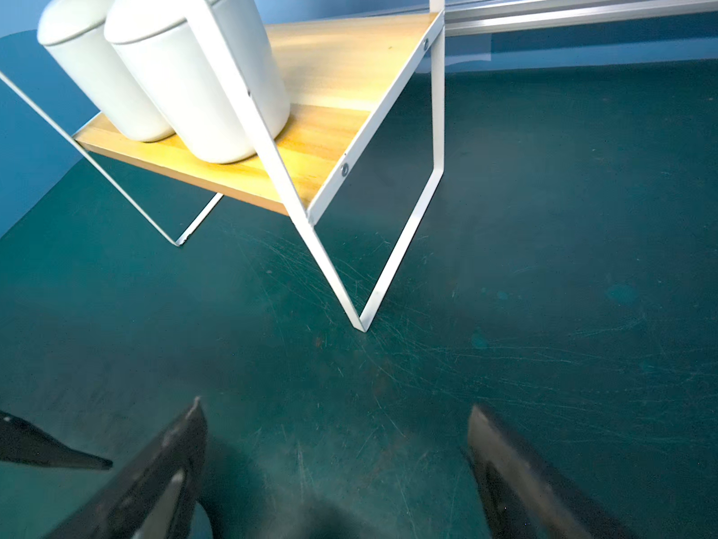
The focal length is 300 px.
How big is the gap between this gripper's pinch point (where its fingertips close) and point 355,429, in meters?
0.17

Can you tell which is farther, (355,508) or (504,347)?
(504,347)

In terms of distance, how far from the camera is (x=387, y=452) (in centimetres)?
23.9

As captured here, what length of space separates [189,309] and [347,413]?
8.58 inches

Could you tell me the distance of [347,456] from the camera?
241mm

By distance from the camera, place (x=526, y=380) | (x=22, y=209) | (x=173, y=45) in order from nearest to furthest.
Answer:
1. (x=173, y=45)
2. (x=526, y=380)
3. (x=22, y=209)

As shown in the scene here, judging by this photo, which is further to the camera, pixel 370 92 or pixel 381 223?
pixel 381 223

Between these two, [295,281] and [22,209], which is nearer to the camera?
[295,281]

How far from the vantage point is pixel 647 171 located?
32.4cm

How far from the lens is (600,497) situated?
0.693 feet

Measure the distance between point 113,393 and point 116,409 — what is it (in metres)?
0.02

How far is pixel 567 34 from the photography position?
41.2 cm

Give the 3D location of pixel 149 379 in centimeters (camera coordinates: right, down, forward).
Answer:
(-22.4, 10.8, 30.2)

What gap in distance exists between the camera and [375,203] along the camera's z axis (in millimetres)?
369

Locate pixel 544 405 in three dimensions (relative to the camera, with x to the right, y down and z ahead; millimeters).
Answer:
(132, 92, 239)

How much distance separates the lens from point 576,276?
28.3 cm

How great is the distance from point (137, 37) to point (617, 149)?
432 mm

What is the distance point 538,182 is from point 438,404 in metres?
0.24

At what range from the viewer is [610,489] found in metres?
0.21

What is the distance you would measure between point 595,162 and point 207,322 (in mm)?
446

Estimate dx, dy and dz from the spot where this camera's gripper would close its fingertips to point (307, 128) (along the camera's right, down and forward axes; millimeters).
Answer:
(-26, -134, 97)

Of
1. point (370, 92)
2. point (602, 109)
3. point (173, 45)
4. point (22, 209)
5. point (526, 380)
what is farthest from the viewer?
point (22, 209)

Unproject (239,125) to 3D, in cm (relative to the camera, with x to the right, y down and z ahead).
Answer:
(-7.1, -8.0, 16.9)

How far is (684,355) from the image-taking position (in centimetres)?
24.3

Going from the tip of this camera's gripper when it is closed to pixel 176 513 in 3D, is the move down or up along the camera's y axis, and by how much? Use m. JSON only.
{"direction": "down", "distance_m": 0.017}

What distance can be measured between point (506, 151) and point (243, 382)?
0.38 metres

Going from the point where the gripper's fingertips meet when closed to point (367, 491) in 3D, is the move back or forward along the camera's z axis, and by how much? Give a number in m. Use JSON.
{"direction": "forward", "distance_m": 0.132}
